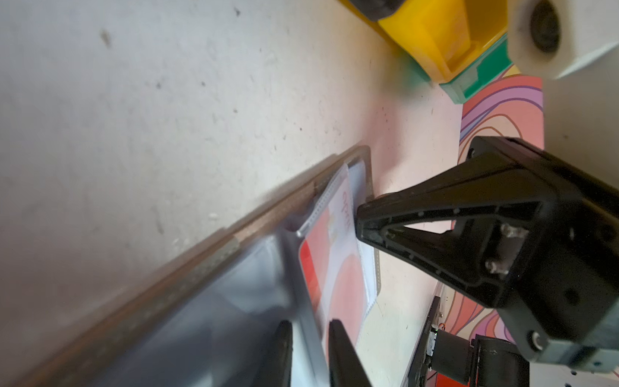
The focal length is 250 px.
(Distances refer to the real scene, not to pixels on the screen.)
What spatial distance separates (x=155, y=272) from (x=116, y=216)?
0.016 meters

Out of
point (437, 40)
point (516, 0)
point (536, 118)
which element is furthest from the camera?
point (536, 118)

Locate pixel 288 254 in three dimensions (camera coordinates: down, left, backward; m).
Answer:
(0.021, 0.008, -0.091)

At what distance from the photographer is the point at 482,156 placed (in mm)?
131

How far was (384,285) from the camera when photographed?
0.217m

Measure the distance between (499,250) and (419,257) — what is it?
36 millimetres

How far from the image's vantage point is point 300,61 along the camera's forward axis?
0.090 metres

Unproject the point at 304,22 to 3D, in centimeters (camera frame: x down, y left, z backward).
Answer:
(-5.7, 0.2, -8.9)

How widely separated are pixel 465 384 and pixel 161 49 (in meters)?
0.500

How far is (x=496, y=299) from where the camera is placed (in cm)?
12.4

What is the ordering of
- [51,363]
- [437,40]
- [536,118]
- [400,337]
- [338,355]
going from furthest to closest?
[536,118] > [400,337] > [437,40] > [338,355] > [51,363]

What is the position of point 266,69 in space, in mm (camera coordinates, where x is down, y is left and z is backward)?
(-36, 13, -78)

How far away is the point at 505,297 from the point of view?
12.3 cm

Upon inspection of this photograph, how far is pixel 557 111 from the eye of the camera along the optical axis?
0.114 metres

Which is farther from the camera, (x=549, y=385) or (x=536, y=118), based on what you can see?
(x=536, y=118)

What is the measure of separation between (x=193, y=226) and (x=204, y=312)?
22 mm

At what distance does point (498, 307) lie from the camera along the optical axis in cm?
12.5

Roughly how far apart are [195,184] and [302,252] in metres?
0.044

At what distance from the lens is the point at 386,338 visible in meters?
0.246

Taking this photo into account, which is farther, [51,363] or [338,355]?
[338,355]

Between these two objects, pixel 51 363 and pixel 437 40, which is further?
pixel 437 40

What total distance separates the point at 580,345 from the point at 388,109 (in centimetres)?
14.4

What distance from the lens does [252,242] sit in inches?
3.19
